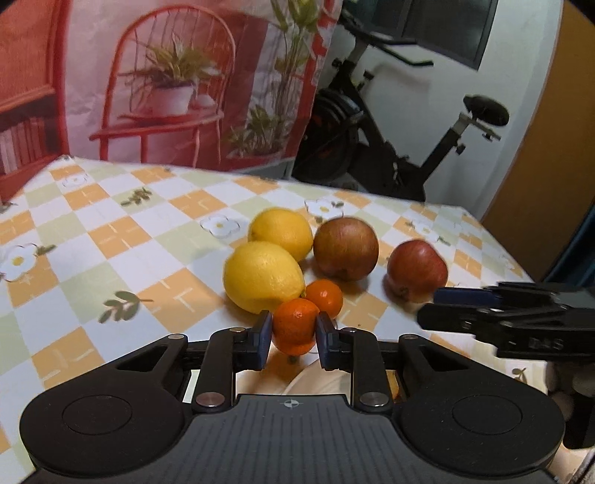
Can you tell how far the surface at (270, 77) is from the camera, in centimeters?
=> Close to 89.1 cm.
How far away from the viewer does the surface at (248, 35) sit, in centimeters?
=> That's 69.3 cm.
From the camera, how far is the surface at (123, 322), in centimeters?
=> I'd estimate 18.3 cm.
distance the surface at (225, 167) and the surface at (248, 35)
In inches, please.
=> ~19.9 in
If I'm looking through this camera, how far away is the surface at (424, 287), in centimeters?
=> The depth is 25.0 cm.
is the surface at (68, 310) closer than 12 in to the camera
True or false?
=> true
